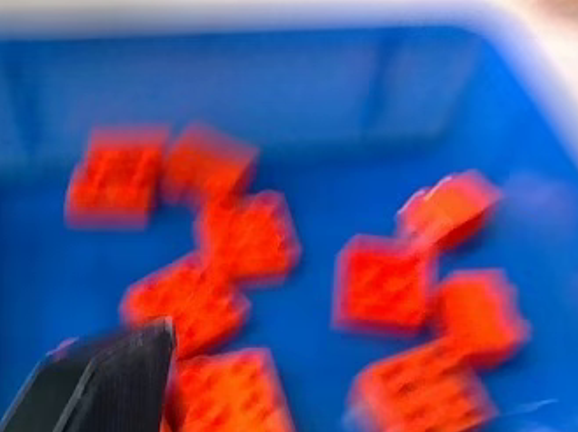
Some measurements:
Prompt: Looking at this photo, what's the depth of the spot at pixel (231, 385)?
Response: Somewhere near 20.9 cm.

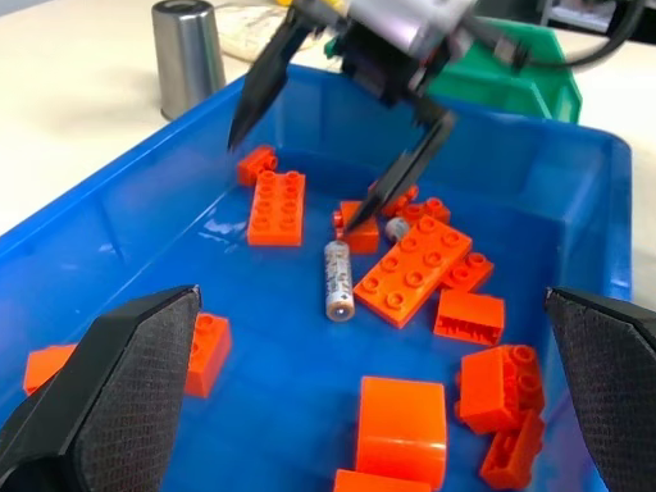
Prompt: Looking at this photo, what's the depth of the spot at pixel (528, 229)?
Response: Somewhere near 30.7 cm.

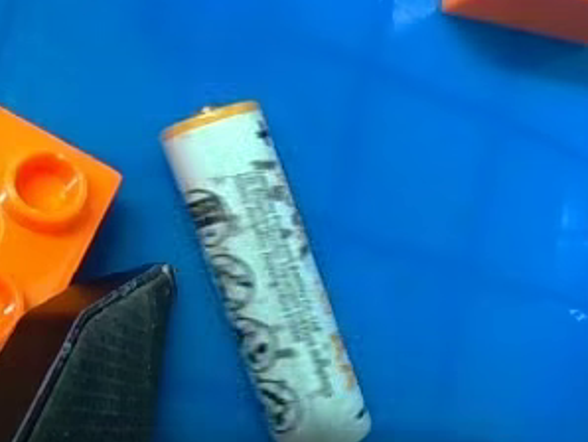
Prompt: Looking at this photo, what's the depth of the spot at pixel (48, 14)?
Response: Somewhere near 10.8 cm.

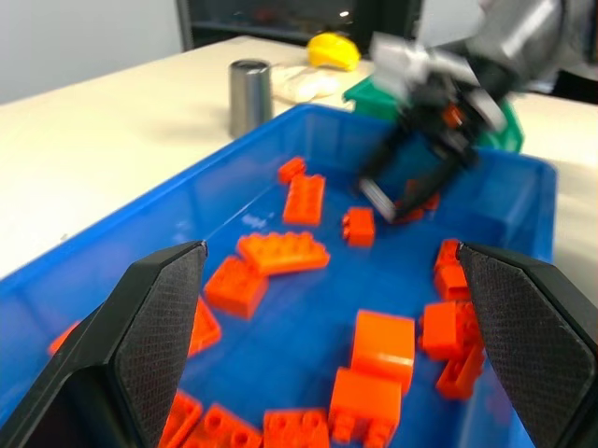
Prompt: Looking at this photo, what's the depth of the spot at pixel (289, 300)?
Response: Somewhere near 24.5 cm.

